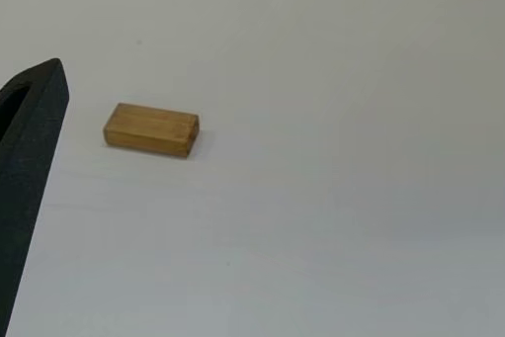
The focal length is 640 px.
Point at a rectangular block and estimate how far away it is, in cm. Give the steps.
Position in the image: (155, 130)
Opposite edges: (107, 122), (195, 136)
Size in the image = √((195 - 107)² + (136 - 122)²) = 89 px
Real size ≈ 6.0 cm
Distance = focal length · real size / size in the image = 640 · 6.0 / 89 = 43.1 cm
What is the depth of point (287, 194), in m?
0.384
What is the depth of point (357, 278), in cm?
33.7
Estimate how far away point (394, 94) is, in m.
0.456
